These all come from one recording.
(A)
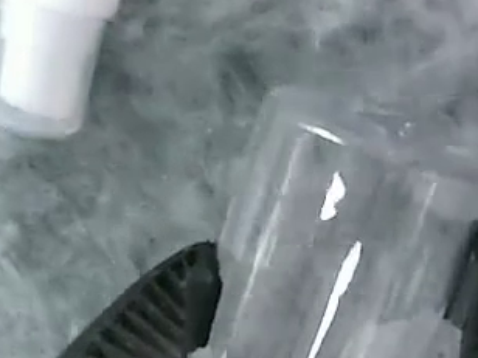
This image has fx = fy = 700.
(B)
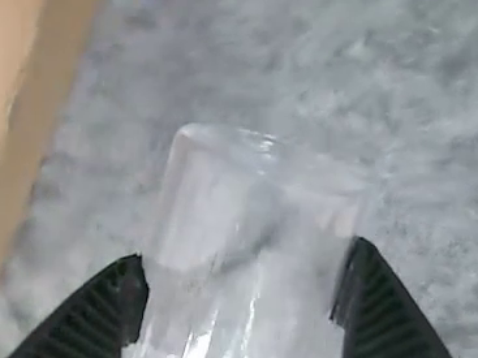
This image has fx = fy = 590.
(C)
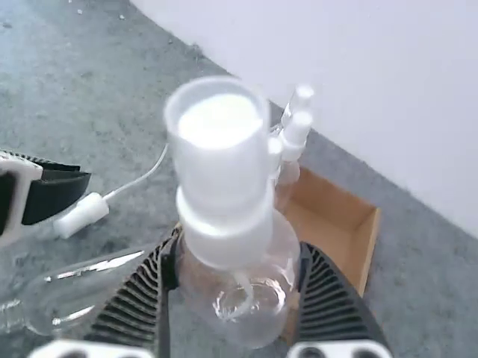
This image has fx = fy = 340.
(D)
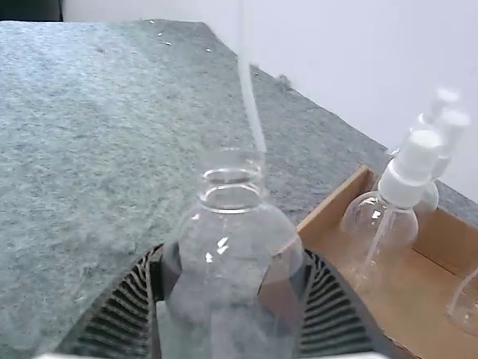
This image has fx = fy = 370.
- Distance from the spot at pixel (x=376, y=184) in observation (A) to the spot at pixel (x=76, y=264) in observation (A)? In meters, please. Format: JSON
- {"answer_m": 0.080}
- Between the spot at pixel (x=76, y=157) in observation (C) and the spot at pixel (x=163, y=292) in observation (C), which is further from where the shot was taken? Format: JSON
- {"answer": "spot at pixel (x=76, y=157) in observation (C)"}
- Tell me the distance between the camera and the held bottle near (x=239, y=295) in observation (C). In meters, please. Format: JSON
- {"answer_m": 0.109}
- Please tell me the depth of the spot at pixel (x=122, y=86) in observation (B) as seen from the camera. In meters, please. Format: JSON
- {"answer_m": 0.211}
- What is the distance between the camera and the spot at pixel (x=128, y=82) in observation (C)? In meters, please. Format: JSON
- {"answer_m": 0.473}
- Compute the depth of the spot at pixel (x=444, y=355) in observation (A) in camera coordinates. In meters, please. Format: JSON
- {"answer_m": 0.150}
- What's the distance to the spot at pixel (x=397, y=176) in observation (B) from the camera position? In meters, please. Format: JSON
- {"answer_m": 0.202}
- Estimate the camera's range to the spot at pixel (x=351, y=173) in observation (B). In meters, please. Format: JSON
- {"answer_m": 0.205}
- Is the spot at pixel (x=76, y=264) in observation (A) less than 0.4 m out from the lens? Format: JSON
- {"answer": true}
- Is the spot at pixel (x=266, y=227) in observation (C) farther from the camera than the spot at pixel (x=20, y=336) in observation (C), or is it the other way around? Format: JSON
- {"answer": "spot at pixel (x=20, y=336) in observation (C)"}
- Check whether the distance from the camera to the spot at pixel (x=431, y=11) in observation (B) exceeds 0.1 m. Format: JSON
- {"answer": true}
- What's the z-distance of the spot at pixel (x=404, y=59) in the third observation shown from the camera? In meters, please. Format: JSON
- {"answer_m": 0.405}
